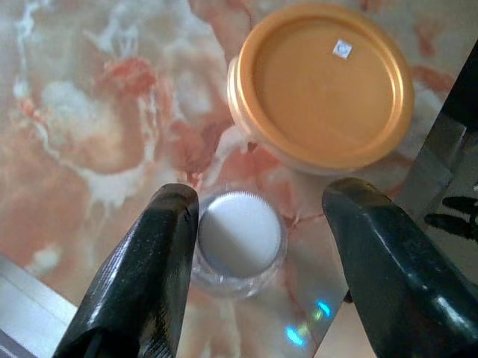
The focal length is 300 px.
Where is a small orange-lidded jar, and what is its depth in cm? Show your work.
Location: (321, 89)
Edges: (248, 38), (400, 141)
Span in pixels = sqrt((400 - 248)^2 + (141 - 38)^2) = 184 px
True span: about 12.4 cm
Distance = focal length * true span / span in pixels = 300 * 12.4 / 184 = 20.2 cm
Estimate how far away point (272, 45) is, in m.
0.208
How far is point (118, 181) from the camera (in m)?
0.226
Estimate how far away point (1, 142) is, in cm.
22.3
